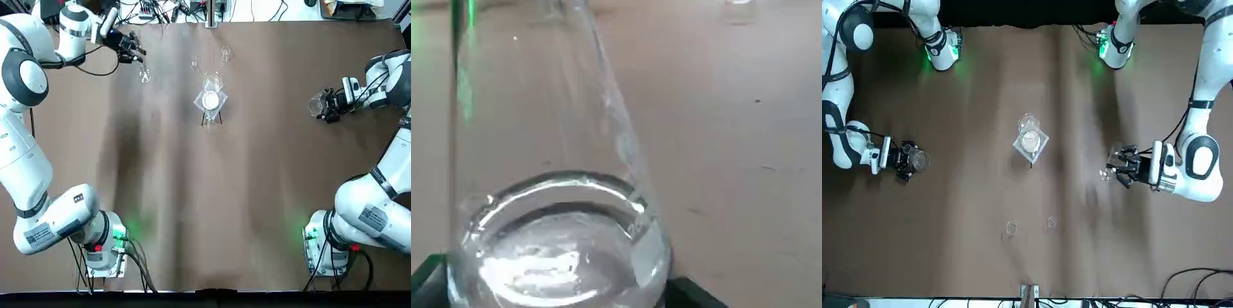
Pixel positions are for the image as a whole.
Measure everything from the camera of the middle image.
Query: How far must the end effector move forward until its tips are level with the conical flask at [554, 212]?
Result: Approx. 0.014 metres.
